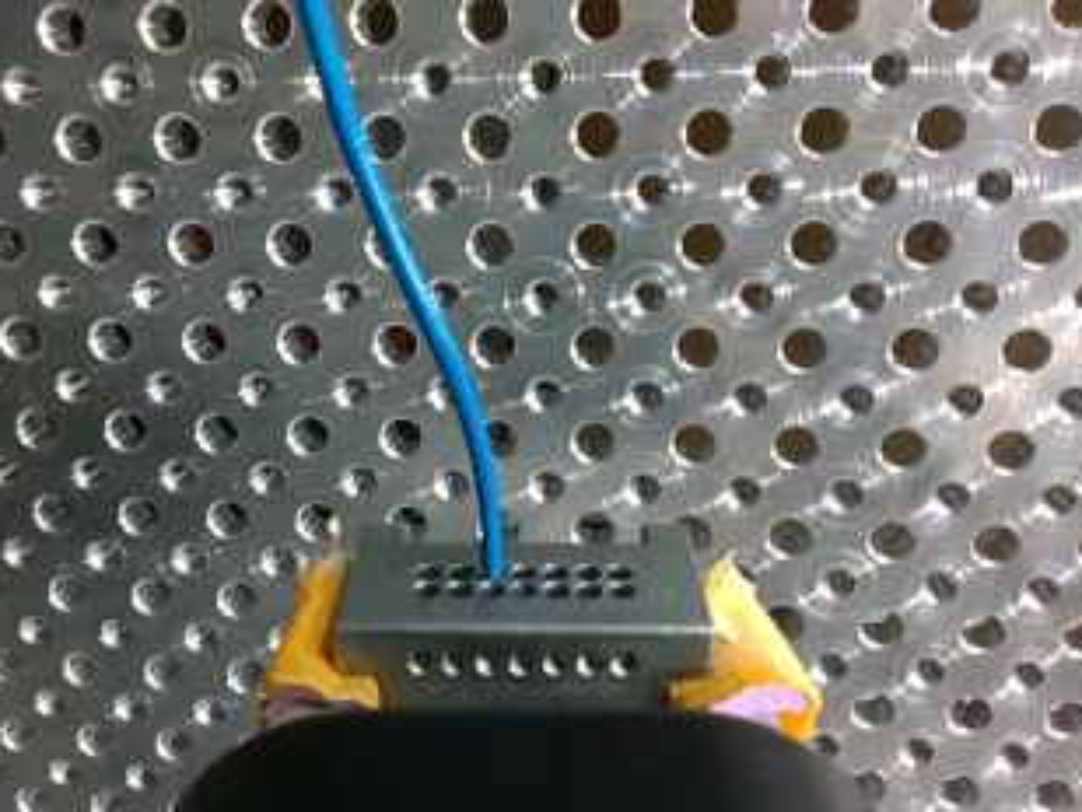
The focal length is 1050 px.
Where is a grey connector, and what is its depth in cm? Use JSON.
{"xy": [523, 596], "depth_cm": 12.8}
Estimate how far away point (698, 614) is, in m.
0.122
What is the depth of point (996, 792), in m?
0.233
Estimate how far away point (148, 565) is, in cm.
23.9
